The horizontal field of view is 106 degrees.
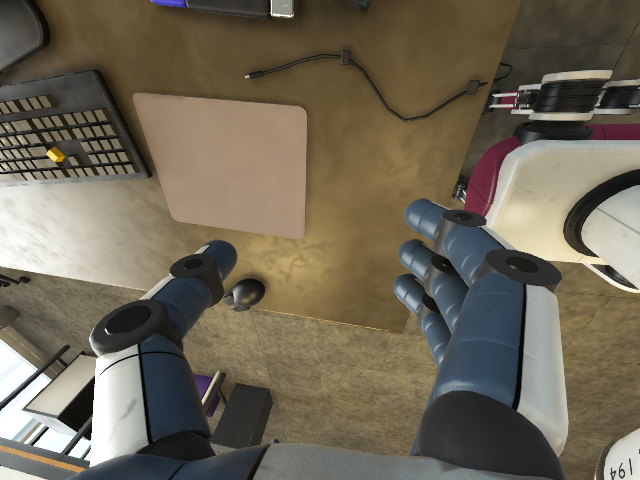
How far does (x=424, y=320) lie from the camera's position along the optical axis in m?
0.118

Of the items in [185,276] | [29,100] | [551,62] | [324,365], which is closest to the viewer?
[185,276]

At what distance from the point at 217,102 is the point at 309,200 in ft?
0.588

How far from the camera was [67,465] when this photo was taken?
6.098 feet

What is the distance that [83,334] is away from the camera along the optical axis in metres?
2.533

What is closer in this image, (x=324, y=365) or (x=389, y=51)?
(x=389, y=51)

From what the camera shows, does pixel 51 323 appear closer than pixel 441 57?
No

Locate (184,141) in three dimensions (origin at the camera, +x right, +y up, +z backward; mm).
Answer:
(-201, 146, -362)

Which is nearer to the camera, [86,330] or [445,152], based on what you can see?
[445,152]

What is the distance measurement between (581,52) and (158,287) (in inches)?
49.29

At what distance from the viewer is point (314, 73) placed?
0.289 m

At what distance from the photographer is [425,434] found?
3.9 cm

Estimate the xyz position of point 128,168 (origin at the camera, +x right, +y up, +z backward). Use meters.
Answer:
(-0.300, 0.112, -0.383)

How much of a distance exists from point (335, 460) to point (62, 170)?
0.595 metres

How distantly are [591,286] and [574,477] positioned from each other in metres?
2.602

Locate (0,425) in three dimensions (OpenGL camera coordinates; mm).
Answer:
(-17993, -10447, -13771)

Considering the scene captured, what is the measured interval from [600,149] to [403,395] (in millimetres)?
2216

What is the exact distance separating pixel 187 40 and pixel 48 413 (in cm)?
357.4

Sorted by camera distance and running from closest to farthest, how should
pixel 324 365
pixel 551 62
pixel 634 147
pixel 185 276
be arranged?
pixel 185 276 < pixel 634 147 < pixel 551 62 < pixel 324 365

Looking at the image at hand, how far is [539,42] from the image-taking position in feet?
2.505

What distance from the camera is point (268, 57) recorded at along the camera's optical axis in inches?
11.35

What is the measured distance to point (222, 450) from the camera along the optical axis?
206.4 cm

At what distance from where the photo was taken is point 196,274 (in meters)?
0.105
